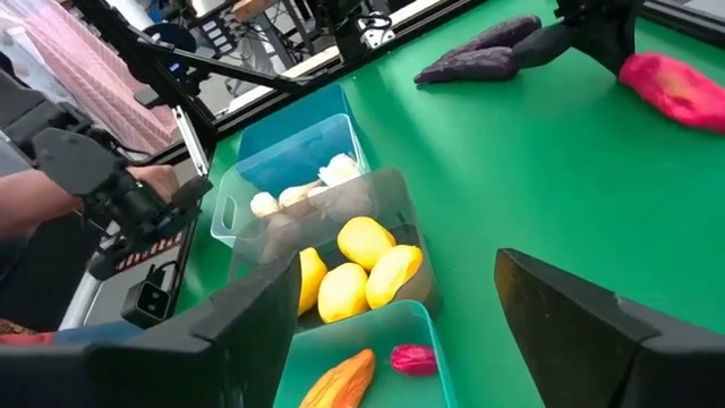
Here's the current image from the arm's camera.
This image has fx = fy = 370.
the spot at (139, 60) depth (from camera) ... 68.5 centimeters
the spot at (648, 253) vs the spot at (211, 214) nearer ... the spot at (648, 253)
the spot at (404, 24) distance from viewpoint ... 78.6 centimeters
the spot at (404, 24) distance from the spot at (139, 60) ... 53.0 centimeters
